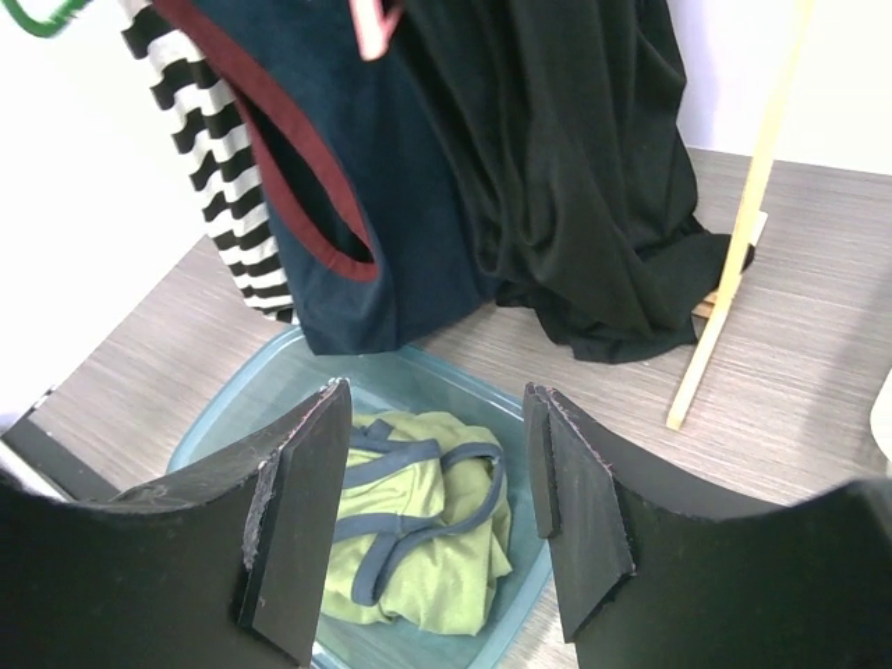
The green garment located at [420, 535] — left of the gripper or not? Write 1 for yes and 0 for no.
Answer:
1
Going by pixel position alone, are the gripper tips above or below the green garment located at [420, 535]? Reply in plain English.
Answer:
In the photo, the gripper tips are above the green garment located at [420, 535].
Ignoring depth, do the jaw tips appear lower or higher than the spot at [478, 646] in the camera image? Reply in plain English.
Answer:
In the camera image, the jaw tips appear higher than the spot at [478, 646].
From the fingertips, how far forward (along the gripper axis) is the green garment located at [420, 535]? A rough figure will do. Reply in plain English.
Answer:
Projected onto the approach axis, the distance from the fingertips to the green garment located at [420, 535] comes to 3 in.
